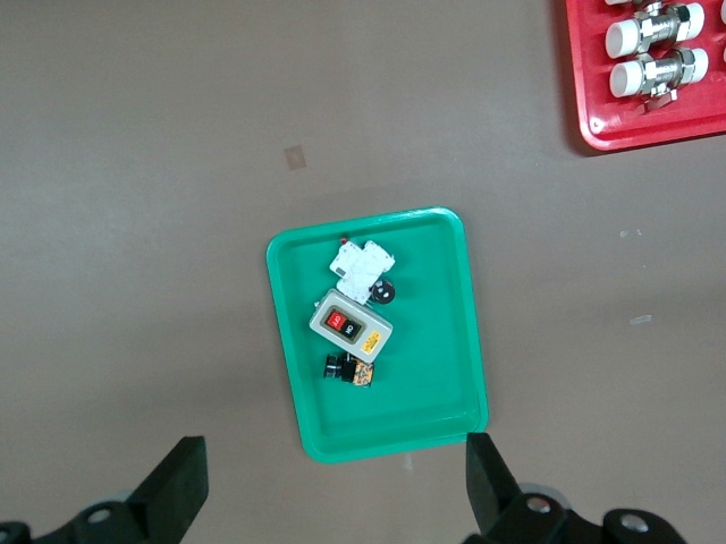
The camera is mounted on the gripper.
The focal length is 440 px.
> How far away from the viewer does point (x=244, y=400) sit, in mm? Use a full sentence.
The camera is separated from point (x=244, y=400) by 631mm.
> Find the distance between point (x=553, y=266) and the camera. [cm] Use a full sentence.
The z-distance from the camera to point (x=553, y=266) is 61.5cm.
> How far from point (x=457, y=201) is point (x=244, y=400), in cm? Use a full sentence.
Going straight from point (x=244, y=400) to point (x=457, y=201) covers 41.3cm.
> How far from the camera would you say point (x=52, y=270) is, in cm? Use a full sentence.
Point (x=52, y=270) is at a depth of 60.1cm.
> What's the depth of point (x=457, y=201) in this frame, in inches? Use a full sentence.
The range from the camera to point (x=457, y=201) is 23.6in.
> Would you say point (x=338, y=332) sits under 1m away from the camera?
Yes
